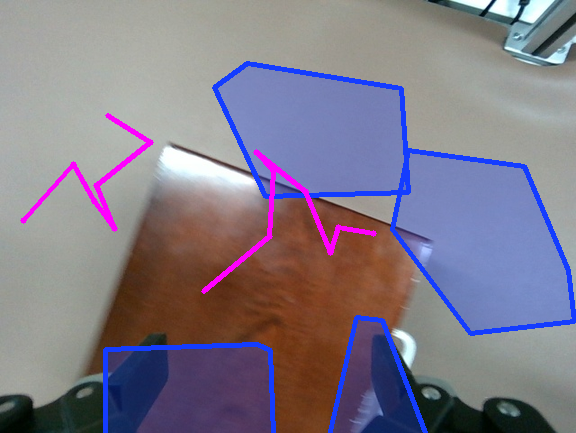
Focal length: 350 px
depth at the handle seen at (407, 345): 36.4 centimeters
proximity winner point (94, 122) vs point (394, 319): point (394, 319)
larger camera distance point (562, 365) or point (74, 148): point (74, 148)
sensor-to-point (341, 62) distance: 52.5 centimeters
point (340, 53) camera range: 52.6 centimeters
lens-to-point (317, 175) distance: 52.2 centimeters
